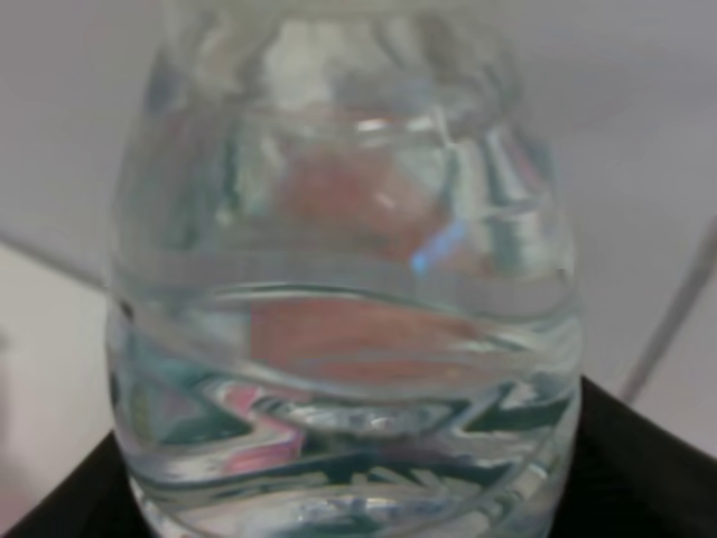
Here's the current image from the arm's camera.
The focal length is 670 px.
between the point at (46, 450) and the point at (71, 341) which is further from camera
[A] the point at (71, 341) [B] the point at (46, 450)
Answer: A
So how far away from us is the point at (46, 454) in this picture?
[A] 49.0 cm [B] 32.9 cm
Answer: B
How far are the point at (46, 454) and the point at (27, 476) from each other, in cm?
Answer: 1.4 cm.
Estimate the distance between the camera and the point at (43, 482).
[A] 62.1 cm [B] 121.5 cm [C] 31.7 cm [D] 237.8 cm
Answer: C
distance camera the point at (40, 417)
[A] 34.4 cm [B] 19.6 cm [C] 60.4 cm
Answer: A
What is the depth value of the point at (716, 398)?
[A] 21.8 cm [B] 54.2 cm [C] 34.4 cm [D] 13.8 cm
Answer: C
